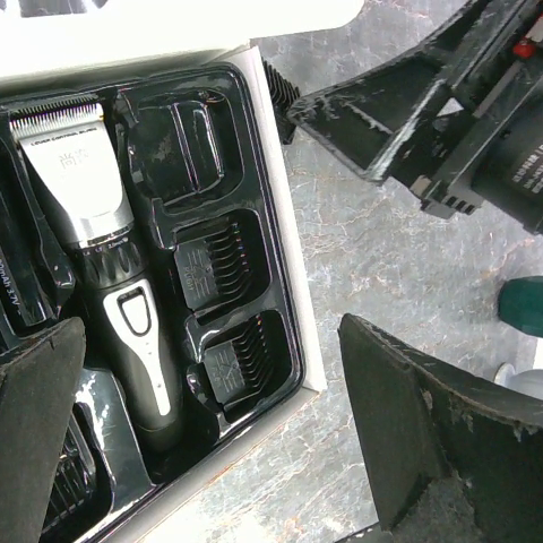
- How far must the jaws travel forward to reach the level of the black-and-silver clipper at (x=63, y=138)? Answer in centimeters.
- Looks like 8.6 cm.
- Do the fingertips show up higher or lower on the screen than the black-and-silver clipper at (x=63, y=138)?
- The fingertips are lower in the camera image.
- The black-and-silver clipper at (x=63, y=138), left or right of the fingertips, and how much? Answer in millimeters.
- Should be 64 mm to the left.
